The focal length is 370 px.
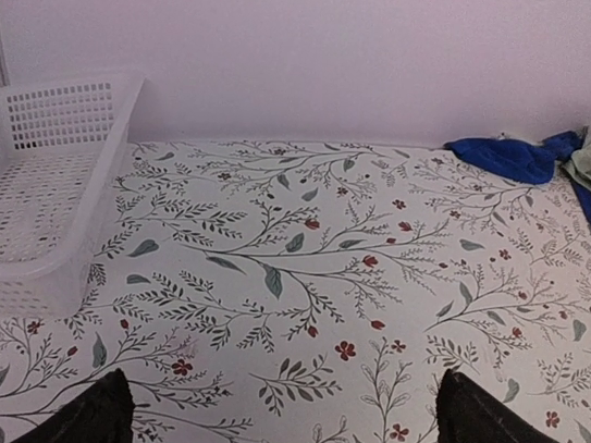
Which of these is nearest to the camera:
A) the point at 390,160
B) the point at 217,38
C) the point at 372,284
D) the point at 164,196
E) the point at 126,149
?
the point at 372,284

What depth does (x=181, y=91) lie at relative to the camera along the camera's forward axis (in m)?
0.47

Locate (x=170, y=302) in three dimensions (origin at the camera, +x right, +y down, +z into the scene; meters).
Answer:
(-0.106, 0.069, 0.299)

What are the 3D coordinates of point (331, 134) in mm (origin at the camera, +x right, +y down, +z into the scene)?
(55, -131, 549)

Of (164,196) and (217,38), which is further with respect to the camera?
(217,38)

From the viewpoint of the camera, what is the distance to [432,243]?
0.39 metres

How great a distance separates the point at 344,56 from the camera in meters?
0.47

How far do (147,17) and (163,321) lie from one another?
367 mm

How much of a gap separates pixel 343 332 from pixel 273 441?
0.11 m

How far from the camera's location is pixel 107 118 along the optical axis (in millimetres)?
442

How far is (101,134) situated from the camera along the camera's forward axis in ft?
1.48

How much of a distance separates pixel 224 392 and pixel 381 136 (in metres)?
0.45

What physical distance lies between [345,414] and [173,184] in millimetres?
312

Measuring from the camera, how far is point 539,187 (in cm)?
51.1

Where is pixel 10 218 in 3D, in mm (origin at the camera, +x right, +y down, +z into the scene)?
(-328, -1, 340)

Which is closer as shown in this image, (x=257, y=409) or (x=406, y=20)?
(x=257, y=409)

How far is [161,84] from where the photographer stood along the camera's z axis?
0.46m

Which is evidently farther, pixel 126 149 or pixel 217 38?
pixel 126 149

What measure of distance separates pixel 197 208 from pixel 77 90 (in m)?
0.24

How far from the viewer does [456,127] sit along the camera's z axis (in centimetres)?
56.5

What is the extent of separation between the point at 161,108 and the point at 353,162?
27.9 cm

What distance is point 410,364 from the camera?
0.28 m

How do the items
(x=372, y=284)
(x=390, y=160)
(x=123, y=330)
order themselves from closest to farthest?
(x=123, y=330) → (x=372, y=284) → (x=390, y=160)
